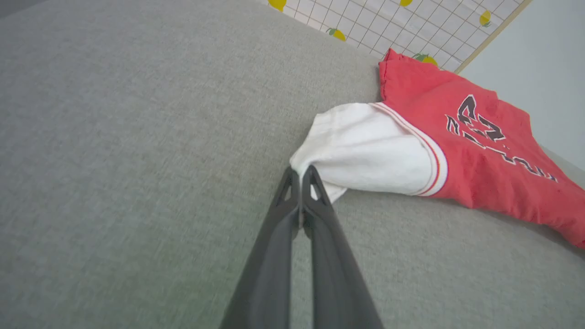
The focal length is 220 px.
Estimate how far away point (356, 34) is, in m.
0.75
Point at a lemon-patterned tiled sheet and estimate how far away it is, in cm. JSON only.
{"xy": [435, 30], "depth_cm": 68.6}
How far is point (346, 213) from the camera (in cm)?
14.9
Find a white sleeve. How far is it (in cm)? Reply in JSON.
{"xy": [368, 156], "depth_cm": 13.9}
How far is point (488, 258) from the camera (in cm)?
16.7
